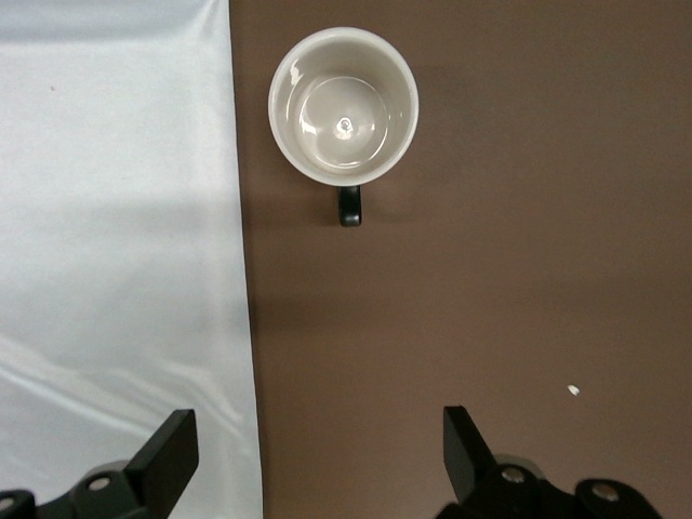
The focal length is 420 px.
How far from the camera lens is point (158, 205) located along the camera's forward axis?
337 mm

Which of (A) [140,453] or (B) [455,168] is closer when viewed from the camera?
(A) [140,453]

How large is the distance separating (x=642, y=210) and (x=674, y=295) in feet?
0.278

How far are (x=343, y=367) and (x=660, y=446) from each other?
1.017 feet

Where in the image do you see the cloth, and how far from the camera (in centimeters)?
(109,270), 34.4 centimeters

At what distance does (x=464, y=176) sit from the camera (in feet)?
1.140

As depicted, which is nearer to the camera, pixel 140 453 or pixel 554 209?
pixel 140 453

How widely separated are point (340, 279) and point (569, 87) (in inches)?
9.63

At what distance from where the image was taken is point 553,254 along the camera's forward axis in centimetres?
36.0

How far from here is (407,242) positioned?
0.356 m

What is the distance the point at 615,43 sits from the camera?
33.1 cm

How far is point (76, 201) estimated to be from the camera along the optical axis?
1.093 feet

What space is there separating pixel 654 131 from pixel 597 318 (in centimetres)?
16.4

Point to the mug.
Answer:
(343, 105)

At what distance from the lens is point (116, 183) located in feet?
1.089

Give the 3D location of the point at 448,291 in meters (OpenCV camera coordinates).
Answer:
(0.086, 0.026, 0.364)

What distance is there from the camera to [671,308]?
1.217 feet

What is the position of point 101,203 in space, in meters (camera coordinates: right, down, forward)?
(-0.199, -0.046, 0.334)

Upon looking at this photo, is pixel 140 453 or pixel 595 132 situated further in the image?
pixel 595 132
